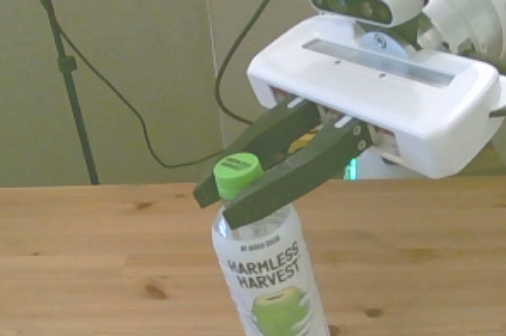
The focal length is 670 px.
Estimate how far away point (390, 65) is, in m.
0.441
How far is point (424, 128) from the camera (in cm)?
37.5
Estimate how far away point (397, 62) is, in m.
0.441
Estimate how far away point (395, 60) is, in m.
0.441
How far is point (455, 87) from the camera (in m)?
0.393
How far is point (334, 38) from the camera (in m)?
0.488
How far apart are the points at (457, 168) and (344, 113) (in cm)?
8.2
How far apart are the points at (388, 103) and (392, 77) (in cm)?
2.9
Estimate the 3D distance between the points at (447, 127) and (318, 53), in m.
0.148
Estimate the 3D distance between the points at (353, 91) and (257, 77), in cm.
9.6
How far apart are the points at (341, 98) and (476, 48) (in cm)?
9.8
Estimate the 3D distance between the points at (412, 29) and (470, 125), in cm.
9.7
